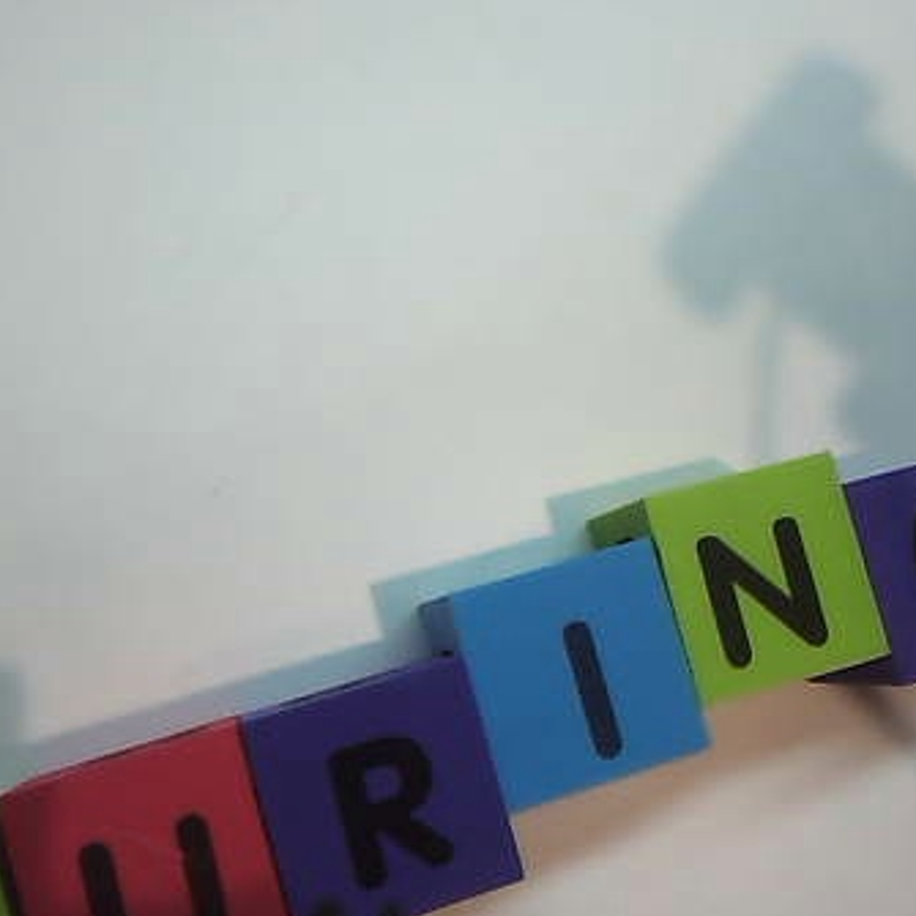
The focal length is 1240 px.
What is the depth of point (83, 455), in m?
0.32
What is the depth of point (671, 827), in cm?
32.9
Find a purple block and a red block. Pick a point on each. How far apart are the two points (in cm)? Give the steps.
Purple block: pixel (378, 788), depth ≈ 26.8 cm
Red block: pixel (140, 857), depth ≈ 25.8 cm
Difference in the image plane ≈ 5.0 cm
Depth difference = 26.8 − 25.8 = 1.0 cm
Distance = √(difference in the image plane² + depth difference²) = √(5.0² + 1.0²) = 5.1 cm
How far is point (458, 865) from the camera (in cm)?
26.9
